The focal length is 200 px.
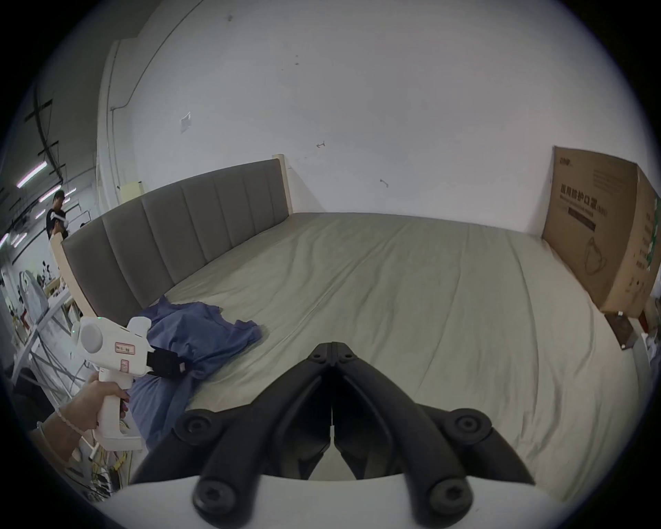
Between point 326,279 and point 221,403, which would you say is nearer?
point 221,403

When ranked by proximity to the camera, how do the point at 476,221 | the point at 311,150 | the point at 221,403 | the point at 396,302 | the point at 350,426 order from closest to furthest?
1. the point at 350,426
2. the point at 221,403
3. the point at 396,302
4. the point at 476,221
5. the point at 311,150

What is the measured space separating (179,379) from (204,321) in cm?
14.2

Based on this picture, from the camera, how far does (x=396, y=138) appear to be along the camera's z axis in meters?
0.762

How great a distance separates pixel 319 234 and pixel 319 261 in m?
0.238

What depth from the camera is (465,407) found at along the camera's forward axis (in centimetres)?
18.6

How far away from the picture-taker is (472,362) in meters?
0.245

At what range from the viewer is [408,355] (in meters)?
0.289

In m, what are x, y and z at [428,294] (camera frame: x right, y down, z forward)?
(0.224, 0.069, 0.409)

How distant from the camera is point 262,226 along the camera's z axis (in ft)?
3.141

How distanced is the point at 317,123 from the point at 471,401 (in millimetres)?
1199

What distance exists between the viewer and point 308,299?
1.464ft

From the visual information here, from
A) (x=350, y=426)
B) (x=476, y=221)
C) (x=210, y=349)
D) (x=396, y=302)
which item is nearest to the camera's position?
(x=350, y=426)

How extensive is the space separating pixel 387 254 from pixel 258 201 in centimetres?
69.2

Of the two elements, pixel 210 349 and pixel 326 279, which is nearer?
pixel 210 349

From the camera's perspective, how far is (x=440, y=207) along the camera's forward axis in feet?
2.749

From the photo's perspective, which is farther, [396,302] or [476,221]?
[476,221]

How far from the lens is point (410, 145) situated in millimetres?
751

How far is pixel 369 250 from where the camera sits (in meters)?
0.625

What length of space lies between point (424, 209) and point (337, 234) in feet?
1.577

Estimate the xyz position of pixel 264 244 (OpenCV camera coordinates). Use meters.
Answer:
(-0.276, -0.087, 0.786)

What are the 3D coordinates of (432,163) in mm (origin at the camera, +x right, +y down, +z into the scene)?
(473, -471, 751)

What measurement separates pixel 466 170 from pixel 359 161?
1.739ft
